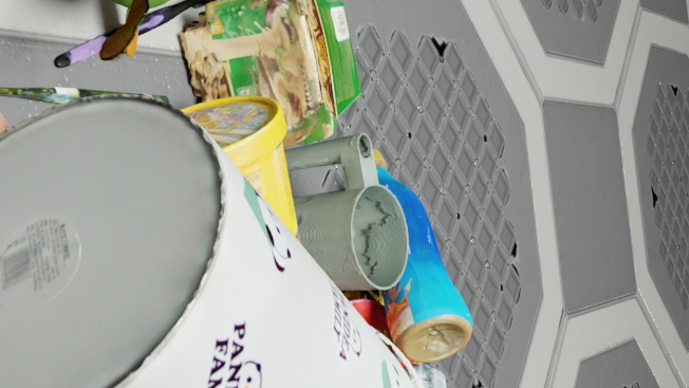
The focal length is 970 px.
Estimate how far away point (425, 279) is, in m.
0.810
